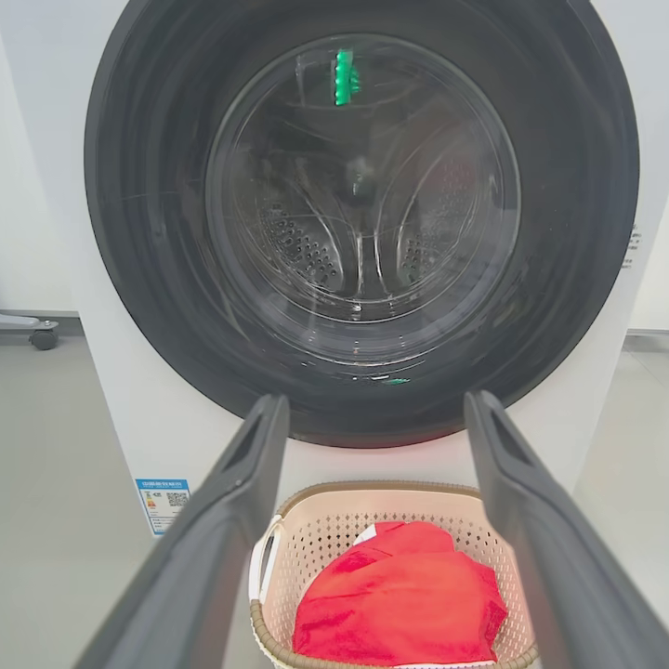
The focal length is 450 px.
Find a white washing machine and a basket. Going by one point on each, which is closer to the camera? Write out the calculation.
White washing machine: at (352, 177), depth ≈ 44.7 cm
Basket: at (319, 521), depth ≈ 53.3 cm
Compare the depths: 44.7 < 53.3
Closer to the camera: white washing machine
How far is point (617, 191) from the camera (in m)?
0.35
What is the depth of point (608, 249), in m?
0.37
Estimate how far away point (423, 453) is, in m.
0.54
